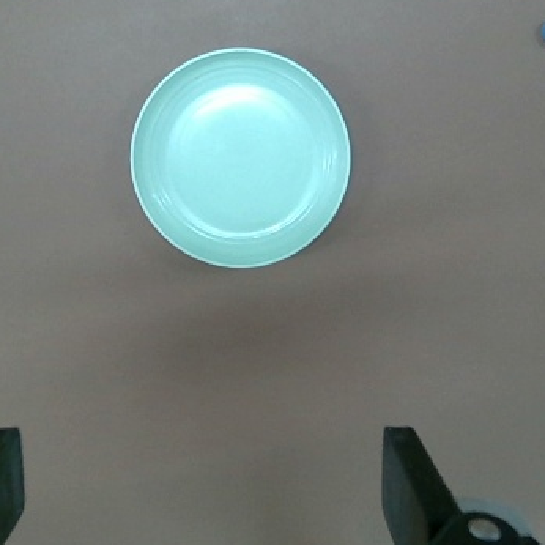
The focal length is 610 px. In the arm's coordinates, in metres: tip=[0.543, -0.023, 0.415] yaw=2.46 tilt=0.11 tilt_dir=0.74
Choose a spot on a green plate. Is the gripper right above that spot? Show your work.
Green plate: pixel (240, 158)
Where the gripper would land: (239, 187)
Gap right in the picture: about 0.001 m
Gap up in the picture: about 0.027 m
Picture right, in the arm's axes = (cos(yaw), sin(yaw)) = (cos(2.46), sin(2.46)) = (-0.777, 0.630)
Picture up, in the arm's axes = (-sin(yaw), cos(yaw)) = (-0.630, -0.777)
Move = gap right * picture right + gap up * picture up = 0.001 * (-0.777, 0.630) + 0.027 * (-0.630, -0.777) = (-0.018, -0.020) m
Target = tip + move = (0.543, -0.023) + (-0.018, -0.020) = (0.525, -0.043) m
Distance to move = sqrt((-0.018)^2 + (-0.020)^2) = 0.027 m
Lined up (within 0.02 m)? 0.027 >= 0.02, so no
